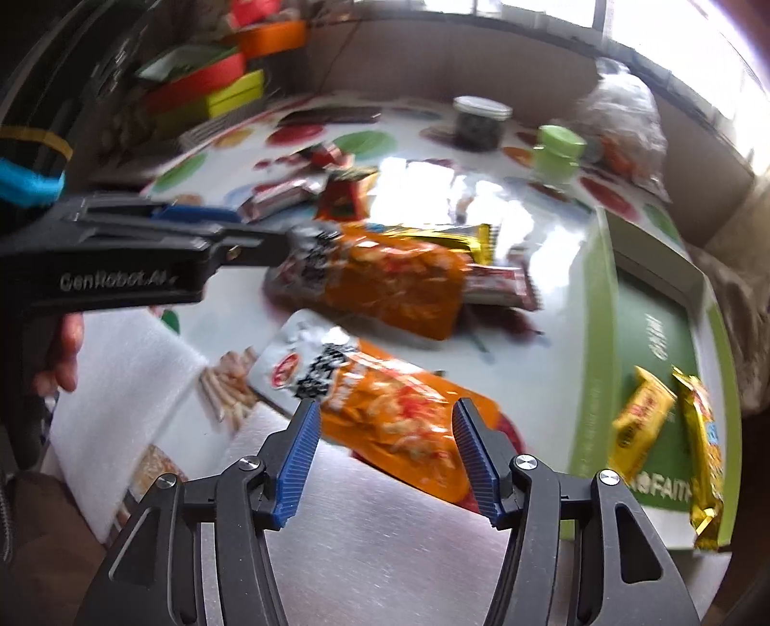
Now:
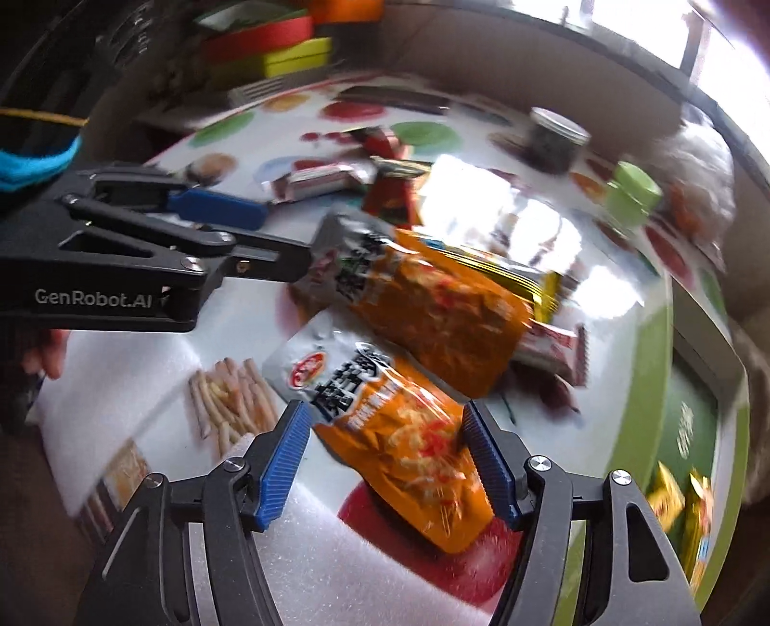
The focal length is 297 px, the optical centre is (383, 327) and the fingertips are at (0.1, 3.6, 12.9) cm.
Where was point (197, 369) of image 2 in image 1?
[204, 367]
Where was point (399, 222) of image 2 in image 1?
[347, 216]
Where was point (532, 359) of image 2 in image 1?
[484, 296]
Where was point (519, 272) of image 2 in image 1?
[452, 230]
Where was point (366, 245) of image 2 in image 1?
[320, 243]
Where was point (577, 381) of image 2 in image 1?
[531, 306]
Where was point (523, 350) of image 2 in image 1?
[472, 290]
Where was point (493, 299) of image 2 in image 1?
[432, 256]
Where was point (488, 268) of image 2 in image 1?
[422, 234]
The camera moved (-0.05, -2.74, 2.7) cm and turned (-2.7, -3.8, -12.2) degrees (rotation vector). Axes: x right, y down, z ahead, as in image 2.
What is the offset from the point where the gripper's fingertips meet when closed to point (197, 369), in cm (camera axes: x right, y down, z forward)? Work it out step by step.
In image 1: (204, 367)
Lens distortion: too large to triangulate
Depth by eye: about 12.8 cm
Right of the camera: about -9.4 cm
Down from the camera: about 2.1 cm
Offset = (right, down, depth) - fingertips = (-9.4, 2.1, 12.8) - (0.1, 3.6, 12.9) = (-9.5, -1.5, -0.1) cm
Between the fingers? no
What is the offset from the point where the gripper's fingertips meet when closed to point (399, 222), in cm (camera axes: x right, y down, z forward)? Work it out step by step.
In image 1: (347, 216)
Lens distortion: too large to triangulate
Depth by eye: about 16.1 cm
Right of the camera: about 0.9 cm
Down from the camera: about -6.0 cm
Offset = (right, down, depth) - fingertips = (0.9, -6.0, 16.1) - (0.1, 3.6, 12.9) = (0.8, -9.6, 3.2) cm
Between the fingers? no
